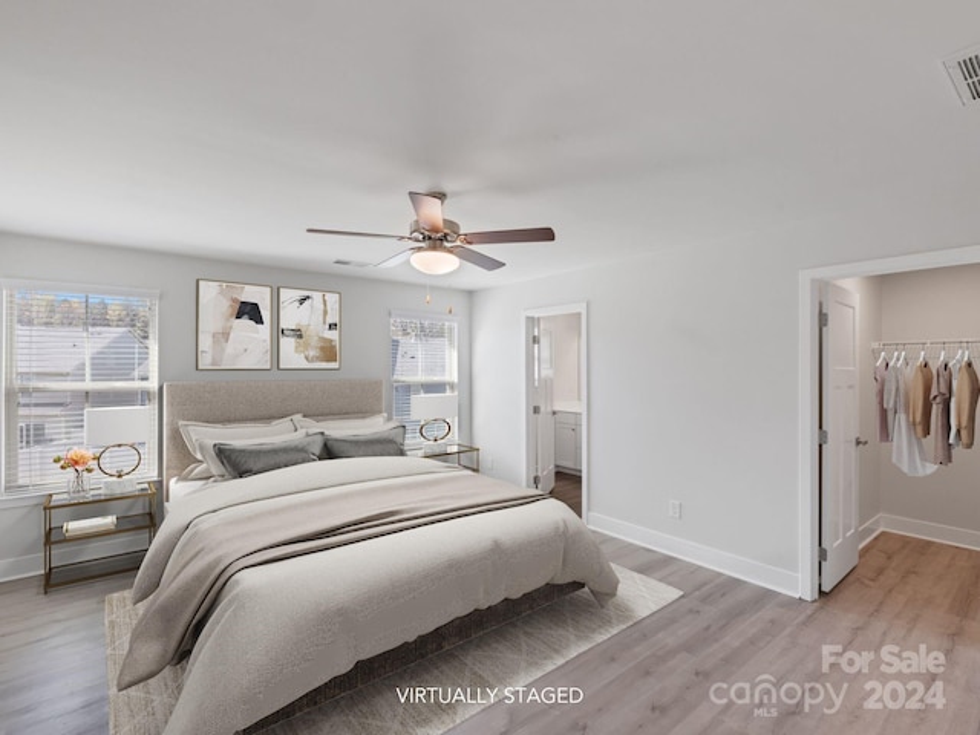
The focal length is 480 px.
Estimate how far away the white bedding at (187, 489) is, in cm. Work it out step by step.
Opposite edges: (168, 498), (214, 480)
Real size ≈ 36.3 cm
Size in the image = sqrt((214 - 168)^2 + (498 - 480)^2) = 49 px
Depth = focal length * real size / size in the image = 480 * 36.3 / 49 = 355.6 cm
